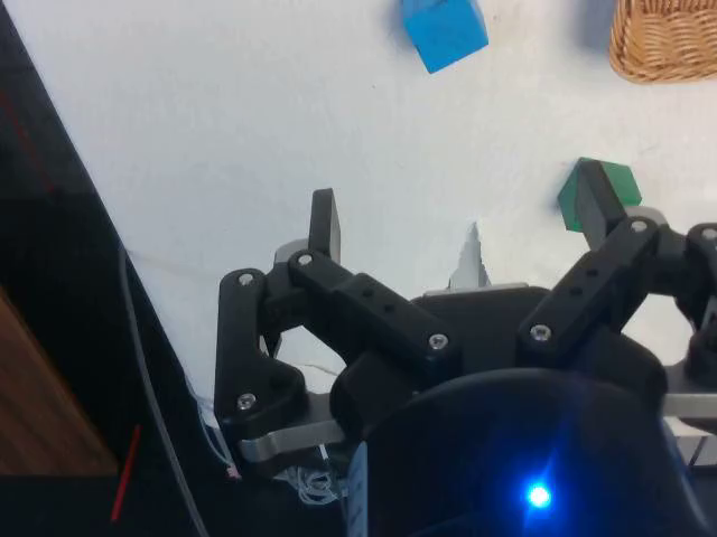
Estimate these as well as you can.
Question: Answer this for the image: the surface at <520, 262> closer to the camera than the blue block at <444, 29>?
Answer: No.

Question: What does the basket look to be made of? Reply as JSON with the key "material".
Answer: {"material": "wicker"}

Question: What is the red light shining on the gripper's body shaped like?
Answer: The light is blue, not red; it's a round dot.

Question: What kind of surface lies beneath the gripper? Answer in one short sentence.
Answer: It is a flat white surface, like a tabletop.

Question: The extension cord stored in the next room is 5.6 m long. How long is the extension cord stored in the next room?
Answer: 5.6 m

